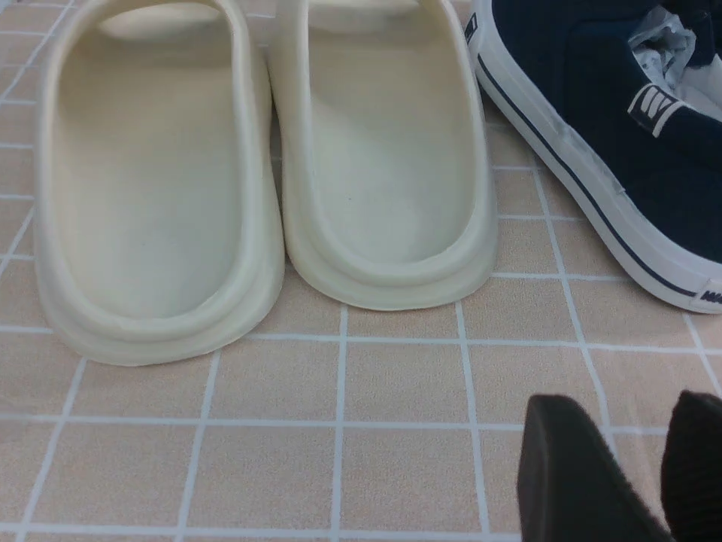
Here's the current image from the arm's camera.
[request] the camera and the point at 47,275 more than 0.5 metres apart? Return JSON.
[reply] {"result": false}
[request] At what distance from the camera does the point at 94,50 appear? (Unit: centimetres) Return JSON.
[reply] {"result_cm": 30.9}
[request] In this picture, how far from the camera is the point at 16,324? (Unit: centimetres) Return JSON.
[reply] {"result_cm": 26.3}
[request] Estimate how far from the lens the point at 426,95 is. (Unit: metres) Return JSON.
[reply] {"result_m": 0.343}
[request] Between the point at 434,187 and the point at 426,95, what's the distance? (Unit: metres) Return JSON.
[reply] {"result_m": 0.064}
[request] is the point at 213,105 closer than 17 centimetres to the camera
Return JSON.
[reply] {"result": false}
